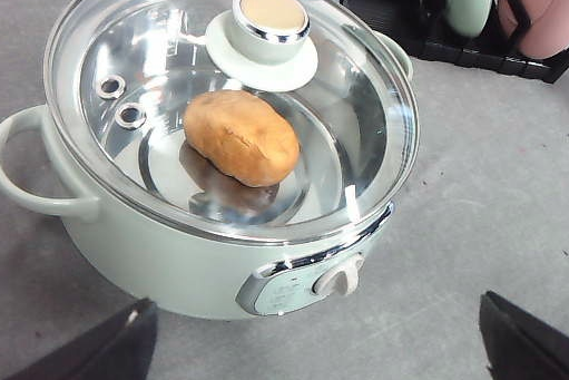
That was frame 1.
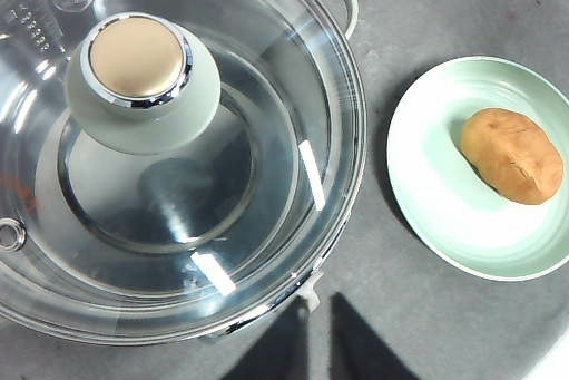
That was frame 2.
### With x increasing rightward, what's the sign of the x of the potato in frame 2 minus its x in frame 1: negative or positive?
positive

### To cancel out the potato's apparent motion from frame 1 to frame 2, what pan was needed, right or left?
right

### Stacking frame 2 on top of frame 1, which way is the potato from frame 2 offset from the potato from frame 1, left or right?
right

